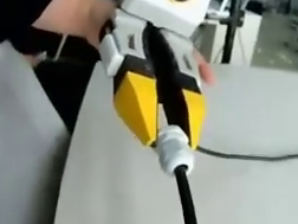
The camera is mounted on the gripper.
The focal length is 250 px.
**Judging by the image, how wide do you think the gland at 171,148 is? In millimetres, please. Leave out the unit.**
20

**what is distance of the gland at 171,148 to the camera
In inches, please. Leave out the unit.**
5.9

